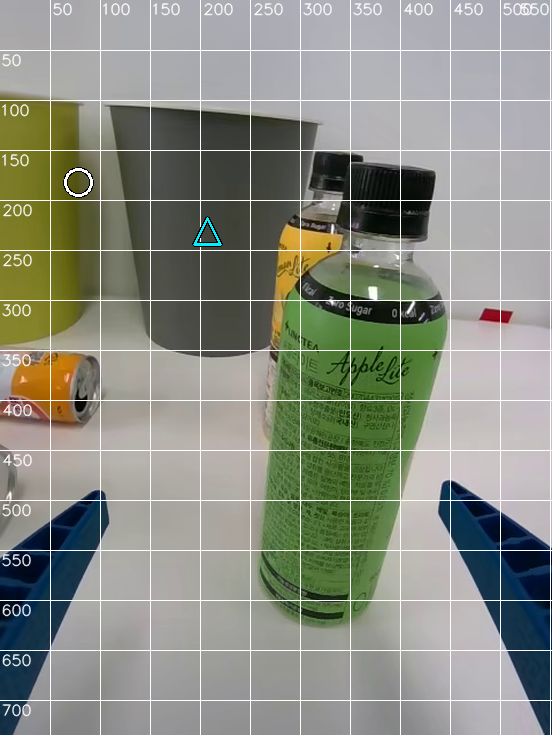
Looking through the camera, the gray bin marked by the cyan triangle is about 40 cm away.
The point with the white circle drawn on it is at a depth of 47 cm.
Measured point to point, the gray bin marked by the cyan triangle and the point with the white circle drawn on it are 18 cm apart.
